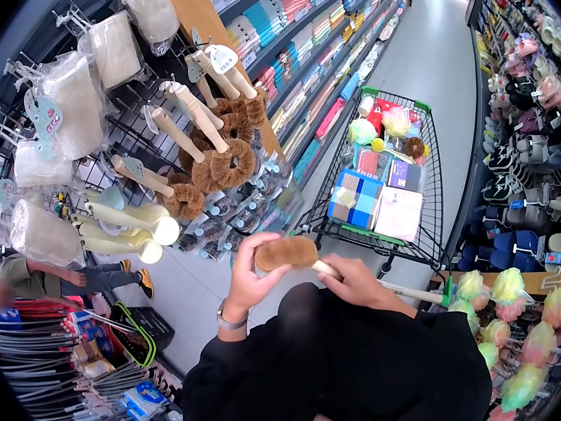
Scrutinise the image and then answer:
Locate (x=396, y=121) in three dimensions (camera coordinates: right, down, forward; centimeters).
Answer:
(49.1, -37.9, 76.9)

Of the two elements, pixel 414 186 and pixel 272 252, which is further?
pixel 414 186

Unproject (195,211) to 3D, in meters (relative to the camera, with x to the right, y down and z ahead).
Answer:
(-0.179, 0.002, 0.432)

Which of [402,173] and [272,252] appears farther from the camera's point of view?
[402,173]

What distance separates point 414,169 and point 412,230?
0.833ft

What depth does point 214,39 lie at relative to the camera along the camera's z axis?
12.70 inches

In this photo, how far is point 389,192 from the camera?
0.811 metres

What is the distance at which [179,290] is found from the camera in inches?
78.02

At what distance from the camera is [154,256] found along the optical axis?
0.395 meters

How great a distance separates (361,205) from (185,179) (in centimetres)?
62.1

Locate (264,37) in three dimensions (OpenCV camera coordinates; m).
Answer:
(-0.060, -0.582, 0.553)

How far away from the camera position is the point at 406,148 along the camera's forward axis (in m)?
0.821

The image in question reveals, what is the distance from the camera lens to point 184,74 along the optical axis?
1.056 ft

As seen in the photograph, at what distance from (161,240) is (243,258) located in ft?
0.686

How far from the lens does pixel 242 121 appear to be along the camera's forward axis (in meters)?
0.421

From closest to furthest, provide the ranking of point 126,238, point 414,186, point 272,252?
point 272,252
point 126,238
point 414,186

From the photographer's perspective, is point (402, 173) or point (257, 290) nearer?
point (257, 290)

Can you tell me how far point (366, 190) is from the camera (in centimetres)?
77.7

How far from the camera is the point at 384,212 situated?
80.9 centimetres

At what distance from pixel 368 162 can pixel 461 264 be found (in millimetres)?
1075

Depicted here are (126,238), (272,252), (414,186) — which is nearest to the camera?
(272,252)

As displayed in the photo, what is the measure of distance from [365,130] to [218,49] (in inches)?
28.43

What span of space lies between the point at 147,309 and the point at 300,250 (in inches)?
92.25
